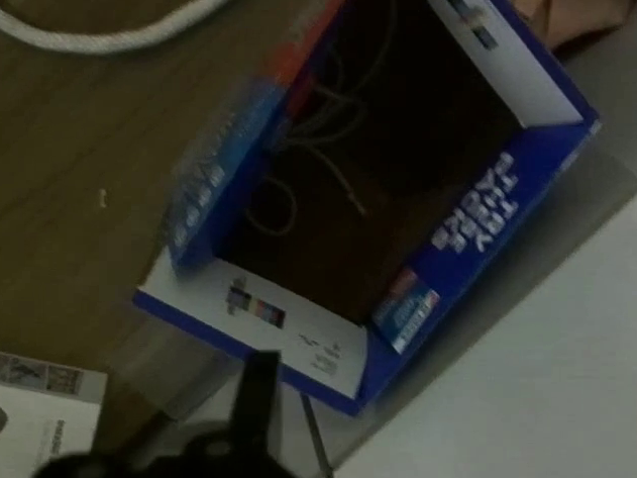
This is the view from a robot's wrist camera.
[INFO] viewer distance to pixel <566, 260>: 0.463 meters.
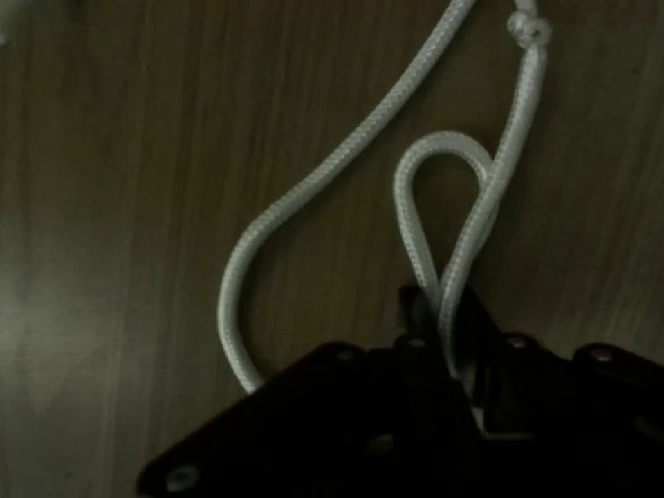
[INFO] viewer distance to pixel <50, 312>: 0.183 meters.
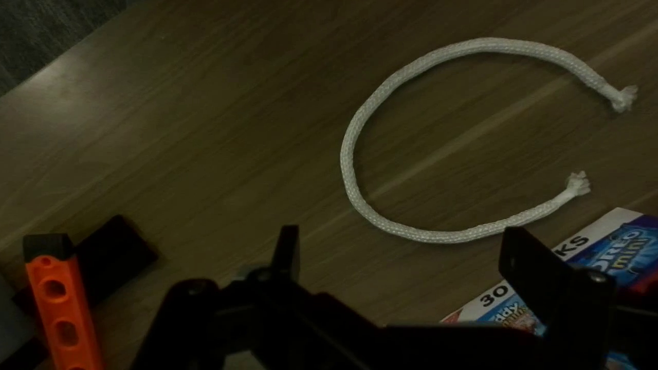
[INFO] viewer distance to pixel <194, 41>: 0.381 meters.
